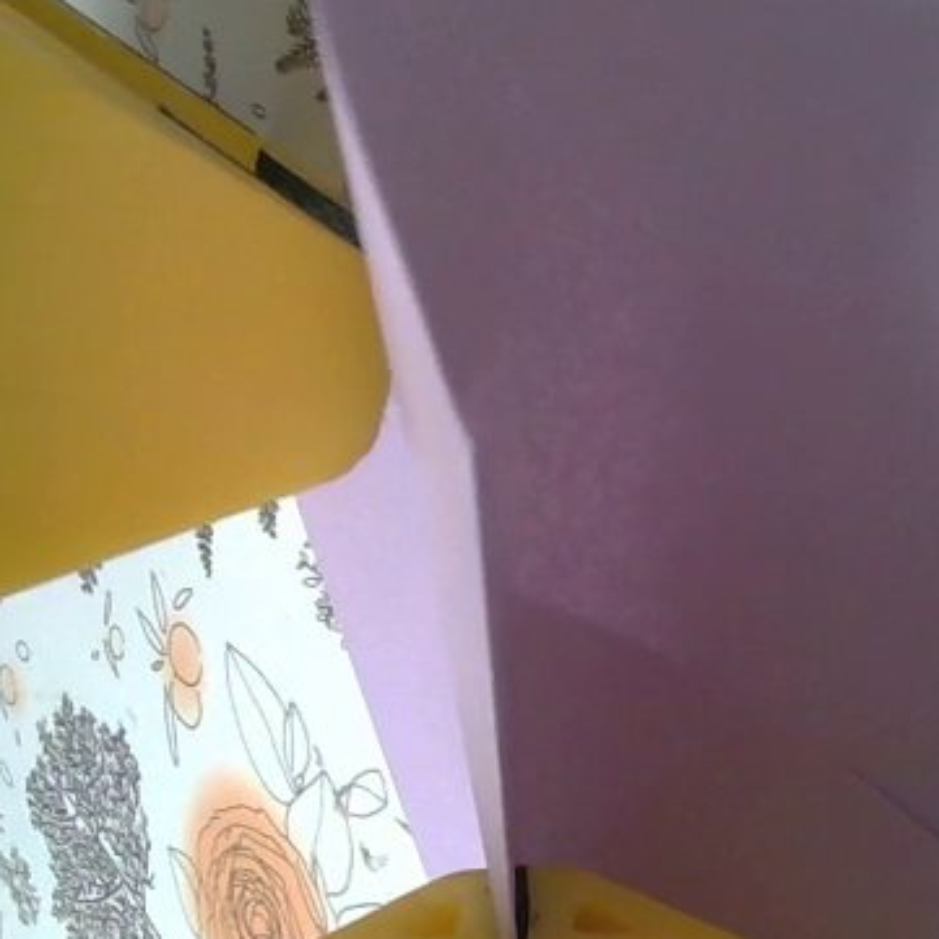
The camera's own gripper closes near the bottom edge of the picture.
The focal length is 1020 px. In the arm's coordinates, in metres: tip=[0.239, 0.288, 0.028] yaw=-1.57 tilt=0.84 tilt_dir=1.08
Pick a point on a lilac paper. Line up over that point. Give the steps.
Lilac paper: pixel (854, 261)
Where the gripper would land: (592, 884)
Gap right in the image ≈ 0.026 m
Gap up in the image ≈ 0.058 m
Image right, in the arm's axes = (cos(yaw), sin(yaw)) = (cos(-1.57), sin(-1.57)) = (0.001, -1.000)
Image up, in the arm's axes = (-sin(yaw), cos(yaw)) = (1.000, 0.001)
Move = gap right · image right + gap up · image up = 0.026 · (0.001, -1.000) + 0.058 · (1.000, 0.001) = (0.058, -0.026) m
New position = tip + move = (0.239, 0.288) + (0.058, -0.026) = (0.297, 0.262) m
Length of the move = √(0.058² + (-0.026)²) = 0.064 m
Already lined up (within 0.02 m)? 0.064 ≥ 0.02, so no
